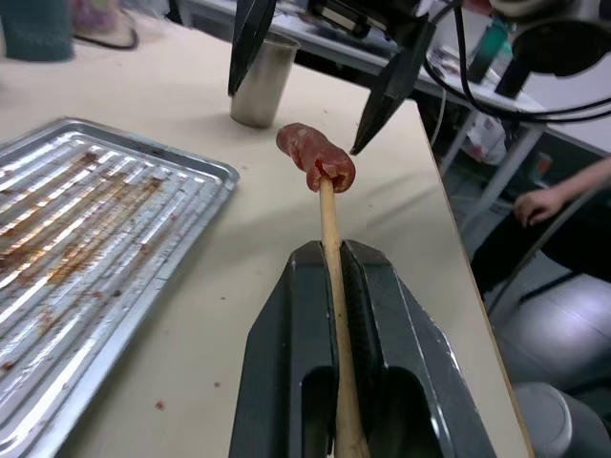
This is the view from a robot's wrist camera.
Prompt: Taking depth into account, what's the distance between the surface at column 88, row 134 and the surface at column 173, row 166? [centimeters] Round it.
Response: 7 cm

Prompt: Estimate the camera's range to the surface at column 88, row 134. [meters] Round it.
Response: 0.28 m

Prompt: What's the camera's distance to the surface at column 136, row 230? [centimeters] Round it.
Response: 21 cm

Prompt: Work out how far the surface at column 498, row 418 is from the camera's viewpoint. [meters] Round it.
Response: 0.18 m

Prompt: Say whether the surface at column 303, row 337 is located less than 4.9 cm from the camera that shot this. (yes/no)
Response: no

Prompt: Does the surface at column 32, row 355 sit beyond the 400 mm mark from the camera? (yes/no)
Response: no

